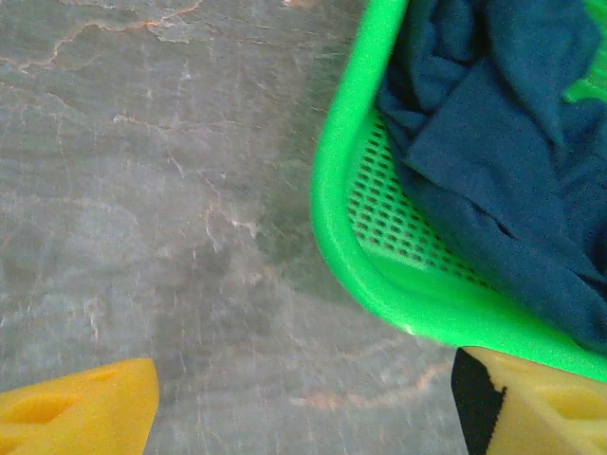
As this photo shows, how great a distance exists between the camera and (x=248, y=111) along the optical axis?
0.250 metres

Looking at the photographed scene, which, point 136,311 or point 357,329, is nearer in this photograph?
point 136,311

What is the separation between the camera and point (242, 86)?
0.250m

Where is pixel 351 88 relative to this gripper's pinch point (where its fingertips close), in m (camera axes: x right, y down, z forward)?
(0.022, -0.096, 0.070)

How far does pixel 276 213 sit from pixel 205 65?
109 mm

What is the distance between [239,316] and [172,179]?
97 mm

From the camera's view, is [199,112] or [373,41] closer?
[373,41]

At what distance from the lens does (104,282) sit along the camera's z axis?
8.70 inches

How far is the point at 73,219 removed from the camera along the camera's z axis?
220 millimetres

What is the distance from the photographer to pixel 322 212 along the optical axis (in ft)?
0.516

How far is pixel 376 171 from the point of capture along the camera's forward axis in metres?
0.265

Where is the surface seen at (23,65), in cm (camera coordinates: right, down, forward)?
(-16.4, -9.7, 21.9)

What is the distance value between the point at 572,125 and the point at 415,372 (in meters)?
0.219

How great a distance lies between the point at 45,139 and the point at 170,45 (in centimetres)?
9.7

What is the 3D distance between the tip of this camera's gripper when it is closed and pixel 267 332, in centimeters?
15.3

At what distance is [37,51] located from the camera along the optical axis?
222 mm

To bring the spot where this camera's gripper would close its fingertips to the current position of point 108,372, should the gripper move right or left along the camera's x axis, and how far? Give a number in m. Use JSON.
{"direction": "left", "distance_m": 0.043}

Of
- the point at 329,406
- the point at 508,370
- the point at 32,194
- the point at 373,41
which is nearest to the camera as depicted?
the point at 508,370

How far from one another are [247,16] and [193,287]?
18.7 centimetres

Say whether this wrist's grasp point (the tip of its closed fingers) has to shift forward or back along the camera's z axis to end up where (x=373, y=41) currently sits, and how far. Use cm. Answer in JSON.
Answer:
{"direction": "forward", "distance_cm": 7.8}

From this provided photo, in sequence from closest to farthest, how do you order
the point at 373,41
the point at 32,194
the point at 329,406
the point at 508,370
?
the point at 508,370 → the point at 373,41 → the point at 32,194 → the point at 329,406

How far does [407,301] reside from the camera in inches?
6.38

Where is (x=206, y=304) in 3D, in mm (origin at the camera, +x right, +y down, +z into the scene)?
(-58, 48, 234)

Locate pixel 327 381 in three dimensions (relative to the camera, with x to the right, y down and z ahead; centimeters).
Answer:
(1.9, 10.3, 24.9)

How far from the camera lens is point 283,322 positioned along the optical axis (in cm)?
24.5

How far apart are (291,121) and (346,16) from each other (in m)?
0.094

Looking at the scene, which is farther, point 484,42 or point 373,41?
point 484,42
